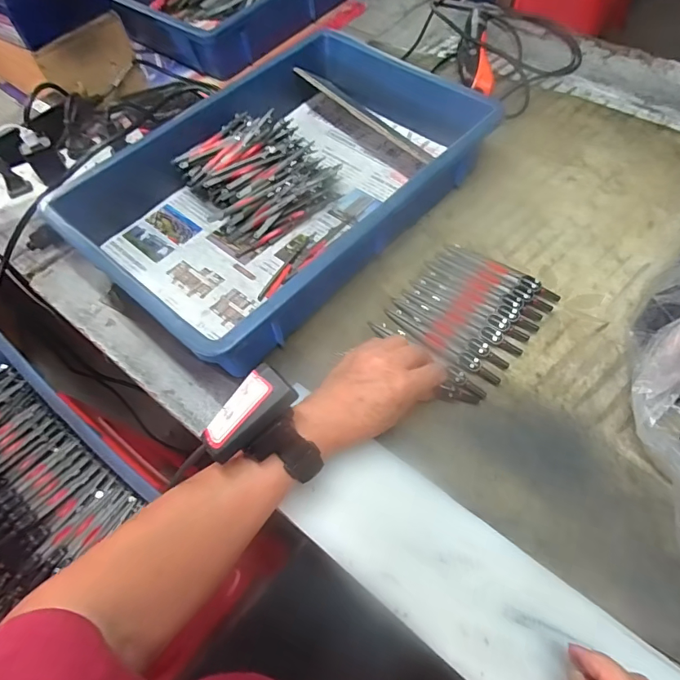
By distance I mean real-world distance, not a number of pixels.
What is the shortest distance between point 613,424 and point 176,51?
81.4 cm

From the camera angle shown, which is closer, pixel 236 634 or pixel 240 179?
pixel 236 634

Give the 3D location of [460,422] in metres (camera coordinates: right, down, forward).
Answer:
(0.106, 0.073, 0.399)

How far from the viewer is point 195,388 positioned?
17.48 inches

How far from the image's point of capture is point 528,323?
446 mm

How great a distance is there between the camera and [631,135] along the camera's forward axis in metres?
0.58

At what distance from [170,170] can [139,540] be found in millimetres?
438

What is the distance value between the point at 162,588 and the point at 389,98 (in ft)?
2.02

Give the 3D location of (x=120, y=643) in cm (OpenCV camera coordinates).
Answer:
(-12.3, 17.0, 25.4)

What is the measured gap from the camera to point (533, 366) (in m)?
0.42

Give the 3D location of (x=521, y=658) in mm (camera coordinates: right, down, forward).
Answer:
(122, 215, 296)

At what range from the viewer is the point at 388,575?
1.086 ft

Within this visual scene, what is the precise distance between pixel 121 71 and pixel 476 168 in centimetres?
51.0

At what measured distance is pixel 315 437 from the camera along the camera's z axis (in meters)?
0.34

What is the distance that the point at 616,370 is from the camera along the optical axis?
418mm

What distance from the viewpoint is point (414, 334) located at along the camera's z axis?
447 mm

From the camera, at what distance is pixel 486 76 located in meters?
0.62

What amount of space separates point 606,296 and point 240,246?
0.40m

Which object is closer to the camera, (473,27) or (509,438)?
(509,438)

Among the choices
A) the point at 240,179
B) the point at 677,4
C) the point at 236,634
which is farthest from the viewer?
the point at 677,4

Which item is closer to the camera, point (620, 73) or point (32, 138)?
point (32, 138)

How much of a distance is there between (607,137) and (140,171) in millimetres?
572

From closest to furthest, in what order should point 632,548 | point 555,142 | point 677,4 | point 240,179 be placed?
point 632,548 → point 240,179 → point 555,142 → point 677,4
